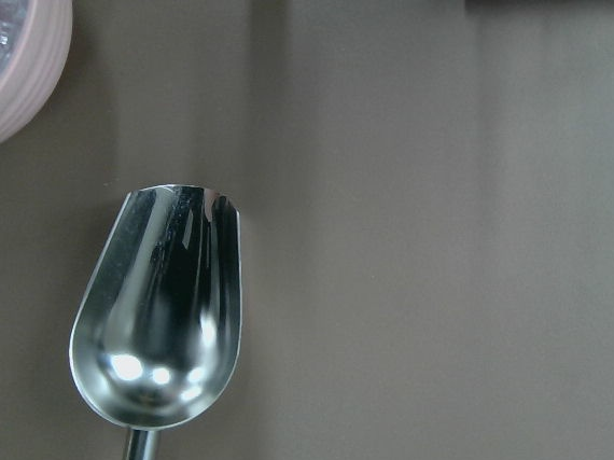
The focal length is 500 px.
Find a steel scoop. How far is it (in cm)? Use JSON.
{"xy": [161, 323], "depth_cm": 30.4}
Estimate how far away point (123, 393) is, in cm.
29.5
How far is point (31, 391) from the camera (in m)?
0.332
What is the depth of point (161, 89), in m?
0.326
